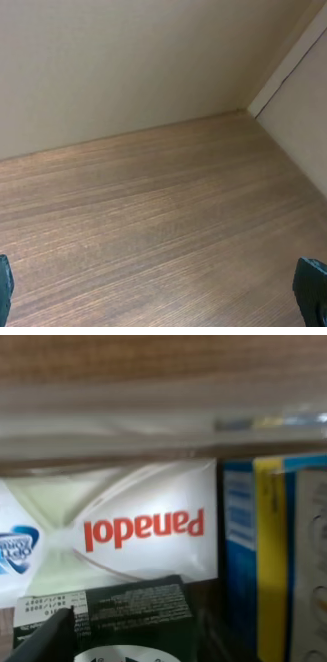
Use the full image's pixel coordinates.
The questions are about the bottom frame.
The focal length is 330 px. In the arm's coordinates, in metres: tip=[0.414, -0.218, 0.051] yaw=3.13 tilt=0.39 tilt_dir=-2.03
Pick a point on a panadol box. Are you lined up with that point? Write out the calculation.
Panadol box: pixel (137, 524)
Going straight down, the gripper lands at: (122, 595)
Error right in the image ≈ 0.007 m
Error up in the image ≈ 0.025 m
Image right, in the arm's axes = (cos(yaw), sin(yaw)) = (cos(3.13), sin(3.13)) = (-1.000, 0.012)
Image up, in the arm's axes = (-sin(yaw), cos(yaw)) = (-0.012, -1.000)
Move = error right × image right + error up × image up = 0.007 × (-1.000, 0.012) + 0.025 × (-0.012, -1.000) = (-0.007, -0.025) m
New position = tip + move = (0.414, -0.218) + (-0.007, -0.025) = (0.407, -0.243) m
Distance to move = √((-0.007)² + (-0.025)²) = 0.026 m
Lined up (within 0.02 m)? 0.026 ≥ 0.02, so no
